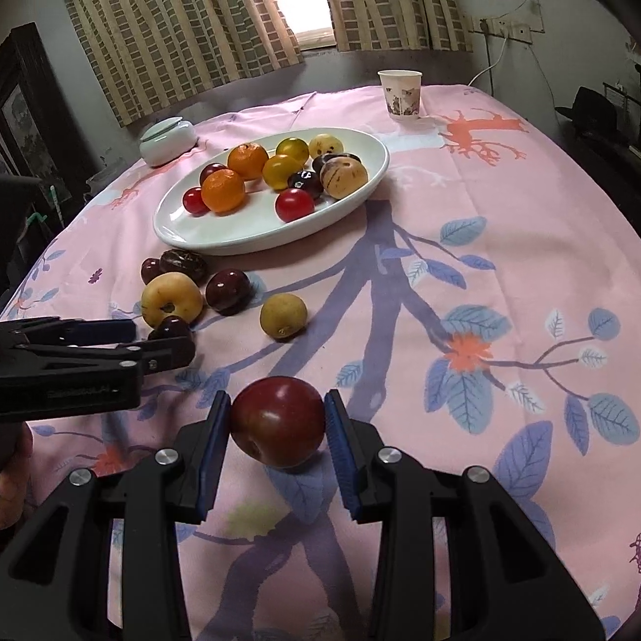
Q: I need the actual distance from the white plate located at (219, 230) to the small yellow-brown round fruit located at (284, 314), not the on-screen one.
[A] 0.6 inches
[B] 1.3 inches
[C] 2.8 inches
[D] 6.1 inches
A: [D] 6.1 inches
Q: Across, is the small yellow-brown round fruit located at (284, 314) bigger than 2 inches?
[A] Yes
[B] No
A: [B] No
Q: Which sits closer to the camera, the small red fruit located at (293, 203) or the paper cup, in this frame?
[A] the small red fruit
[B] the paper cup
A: [A] the small red fruit
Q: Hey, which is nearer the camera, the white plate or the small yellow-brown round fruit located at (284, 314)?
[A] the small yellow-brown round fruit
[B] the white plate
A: [A] the small yellow-brown round fruit
